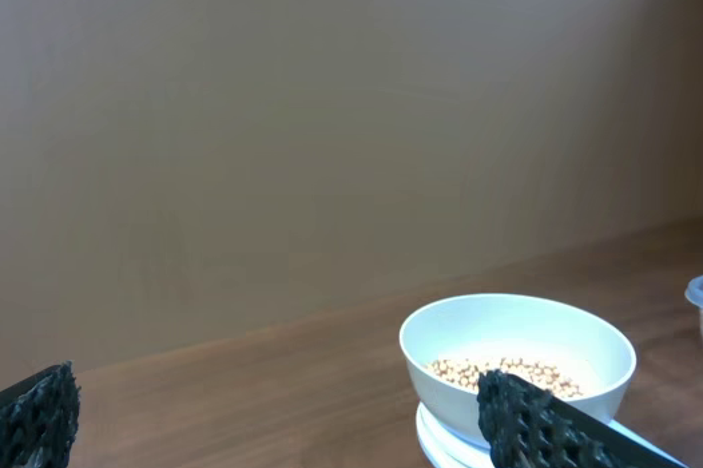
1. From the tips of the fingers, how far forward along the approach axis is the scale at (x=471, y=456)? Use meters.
0.147 meters in the pointing direction.
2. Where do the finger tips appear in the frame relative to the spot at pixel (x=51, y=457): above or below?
The finger tips appear above the spot at pixel (x=51, y=457) in the frame.
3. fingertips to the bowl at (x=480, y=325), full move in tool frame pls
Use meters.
The TCP reaches the bowl at (x=480, y=325) after a tool-frame translation of 0.188 meters right, 0.192 meters down and 0.274 meters forward.
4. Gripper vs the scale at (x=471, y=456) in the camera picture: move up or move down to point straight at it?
It has to go down to point at the scale at (x=471, y=456).
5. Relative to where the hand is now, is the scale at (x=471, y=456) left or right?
Easy: right.
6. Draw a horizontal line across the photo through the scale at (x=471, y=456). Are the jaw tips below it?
No.
